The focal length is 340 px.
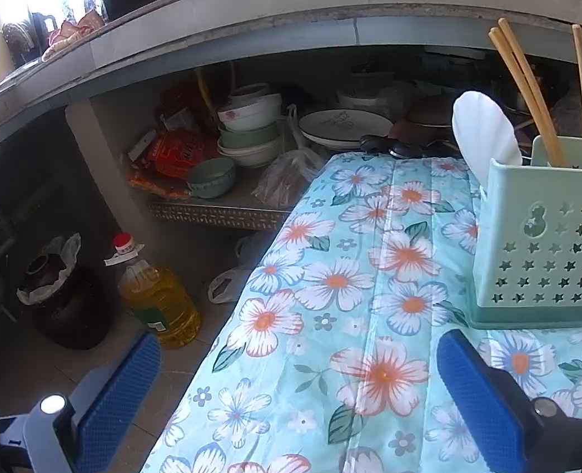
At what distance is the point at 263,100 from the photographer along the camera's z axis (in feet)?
2.261

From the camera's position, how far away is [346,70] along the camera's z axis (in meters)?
0.858

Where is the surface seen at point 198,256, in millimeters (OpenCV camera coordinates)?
(-269, 57, 973)

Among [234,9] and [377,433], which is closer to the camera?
[377,433]

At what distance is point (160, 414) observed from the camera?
28.47 inches

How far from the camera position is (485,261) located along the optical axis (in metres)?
0.213

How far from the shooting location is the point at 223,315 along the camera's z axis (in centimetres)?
93.0

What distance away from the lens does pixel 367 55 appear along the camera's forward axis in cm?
77.0

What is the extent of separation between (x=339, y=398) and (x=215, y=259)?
0.877 m

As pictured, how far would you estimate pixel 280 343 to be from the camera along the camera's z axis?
25.3 cm

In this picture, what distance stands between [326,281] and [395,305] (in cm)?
6.4

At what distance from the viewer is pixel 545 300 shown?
0.681 ft

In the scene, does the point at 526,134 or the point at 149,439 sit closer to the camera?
the point at 526,134

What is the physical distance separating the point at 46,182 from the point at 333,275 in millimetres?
1319

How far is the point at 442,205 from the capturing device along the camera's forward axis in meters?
0.353

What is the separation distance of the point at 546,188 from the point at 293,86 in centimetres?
91.2

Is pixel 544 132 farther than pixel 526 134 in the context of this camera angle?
No

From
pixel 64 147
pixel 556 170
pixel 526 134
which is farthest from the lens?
pixel 64 147

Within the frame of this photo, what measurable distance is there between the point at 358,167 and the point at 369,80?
38.6 cm

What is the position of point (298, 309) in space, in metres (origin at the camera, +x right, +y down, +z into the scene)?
(0.006, 0.061, 0.280)

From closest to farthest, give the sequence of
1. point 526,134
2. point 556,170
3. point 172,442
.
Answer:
1. point 556,170
2. point 172,442
3. point 526,134

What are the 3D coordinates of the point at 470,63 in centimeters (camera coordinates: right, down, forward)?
(38.0, -37.0, 58.7)

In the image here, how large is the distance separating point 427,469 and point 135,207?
0.770m
